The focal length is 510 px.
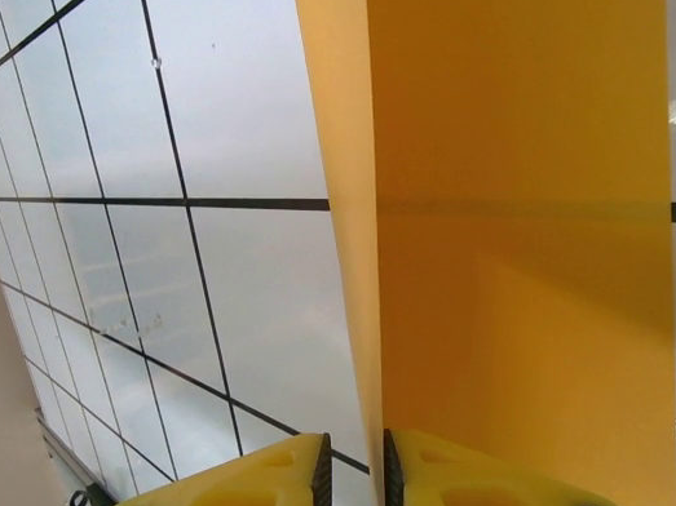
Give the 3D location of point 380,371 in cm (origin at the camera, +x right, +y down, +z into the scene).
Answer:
(1.4, 3.8, 16.2)

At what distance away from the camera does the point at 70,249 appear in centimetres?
37.6

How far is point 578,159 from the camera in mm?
104

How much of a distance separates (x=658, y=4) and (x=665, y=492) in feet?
0.328

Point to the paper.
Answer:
(528, 212)

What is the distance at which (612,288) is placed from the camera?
106mm

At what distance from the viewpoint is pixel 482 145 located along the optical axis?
11.8 centimetres

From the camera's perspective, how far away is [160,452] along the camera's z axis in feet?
1.171

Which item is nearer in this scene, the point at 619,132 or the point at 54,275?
the point at 619,132

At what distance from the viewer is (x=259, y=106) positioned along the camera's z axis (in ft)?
0.577

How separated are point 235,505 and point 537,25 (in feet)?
0.337

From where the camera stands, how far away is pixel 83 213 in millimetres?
335

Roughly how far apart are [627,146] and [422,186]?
0.049m

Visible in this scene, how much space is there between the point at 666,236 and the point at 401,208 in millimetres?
63

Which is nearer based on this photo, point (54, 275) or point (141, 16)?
point (141, 16)

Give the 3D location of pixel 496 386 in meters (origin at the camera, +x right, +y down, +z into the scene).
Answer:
(0.042, 0.035, 0.131)

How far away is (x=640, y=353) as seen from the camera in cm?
10.5

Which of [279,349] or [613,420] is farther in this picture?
[279,349]

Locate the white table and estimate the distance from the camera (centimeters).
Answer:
(243,315), 22.2 centimeters
